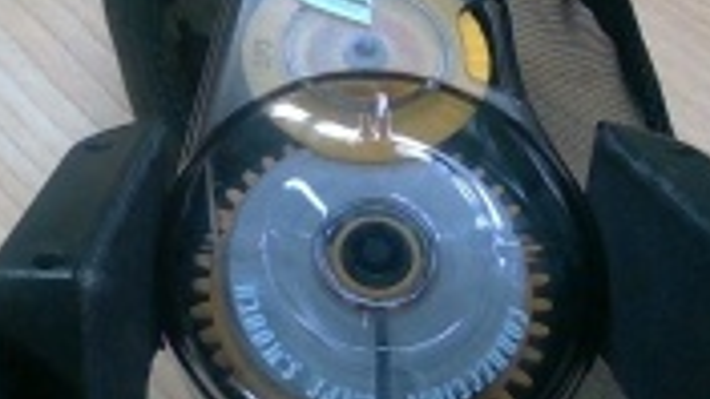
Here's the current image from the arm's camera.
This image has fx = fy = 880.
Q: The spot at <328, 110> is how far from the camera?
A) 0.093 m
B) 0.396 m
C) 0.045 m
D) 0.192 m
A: A
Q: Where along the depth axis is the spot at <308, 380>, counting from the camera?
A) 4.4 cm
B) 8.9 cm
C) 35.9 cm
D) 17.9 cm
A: B
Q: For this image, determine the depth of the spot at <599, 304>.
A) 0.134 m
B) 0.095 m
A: B
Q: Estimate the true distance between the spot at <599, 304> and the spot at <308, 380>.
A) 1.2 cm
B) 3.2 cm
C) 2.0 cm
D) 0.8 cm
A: B
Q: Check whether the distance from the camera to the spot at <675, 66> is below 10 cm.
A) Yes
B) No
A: B
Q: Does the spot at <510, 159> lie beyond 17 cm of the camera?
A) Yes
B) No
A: B
